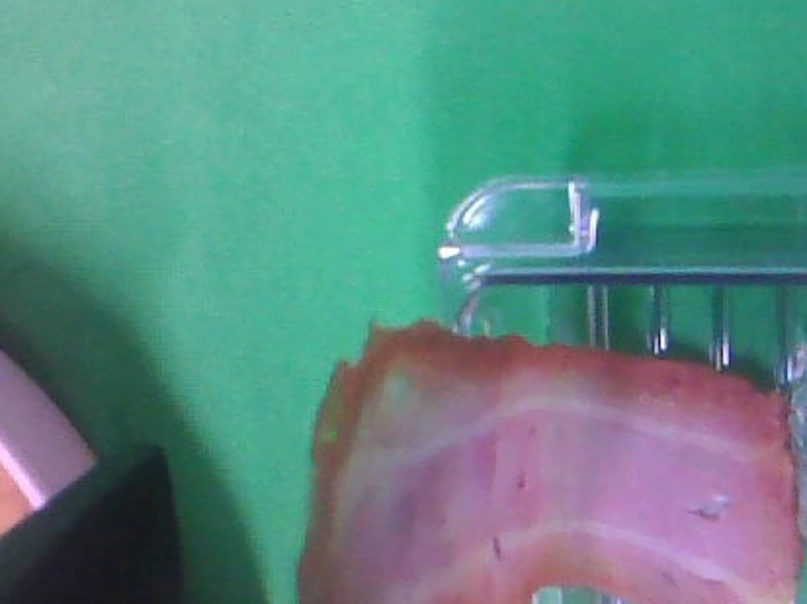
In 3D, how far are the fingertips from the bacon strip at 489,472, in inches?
0.8 in
